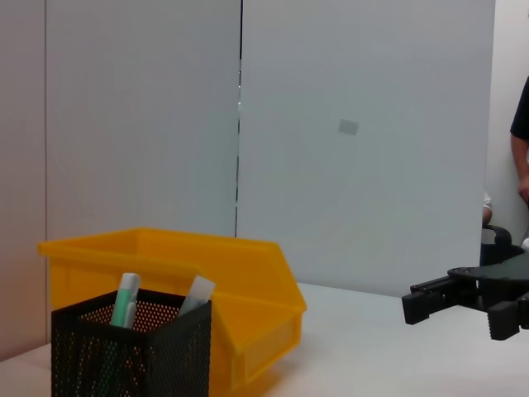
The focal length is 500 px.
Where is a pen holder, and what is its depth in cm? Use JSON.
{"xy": [133, 347], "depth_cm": 27.8}
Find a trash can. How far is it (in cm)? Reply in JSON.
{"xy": [249, 289], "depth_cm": 52.2}
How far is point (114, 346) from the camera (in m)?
0.28
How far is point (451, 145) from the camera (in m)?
0.76
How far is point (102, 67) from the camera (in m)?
0.62
